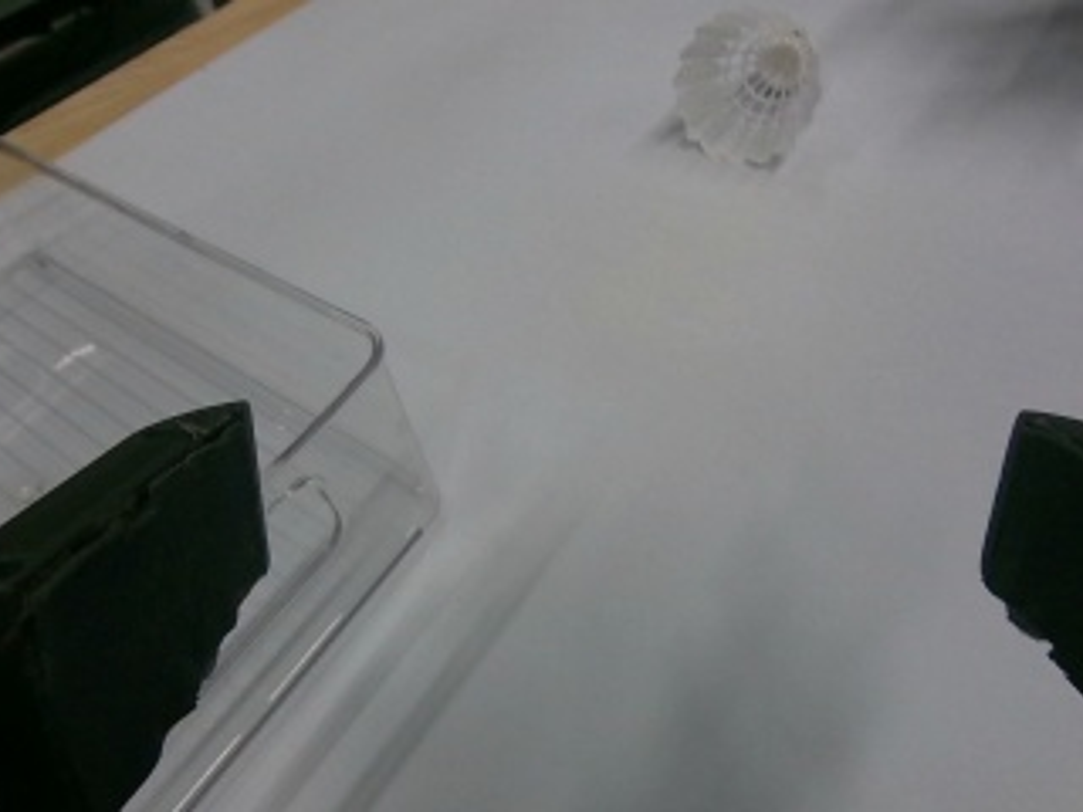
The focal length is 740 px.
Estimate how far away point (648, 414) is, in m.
0.254
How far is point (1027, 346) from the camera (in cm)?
25.9
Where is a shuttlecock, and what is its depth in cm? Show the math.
Pixel: (746, 79)
Edges: (675, 86), (817, 86)
Apparent size = 817 − 675 = 142 px
True size ≈ 6.2 cm
Depth = focal length × true size / apparent size = 740 × 6.2 / 142 = 32.3 cm
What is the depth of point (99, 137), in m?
0.387
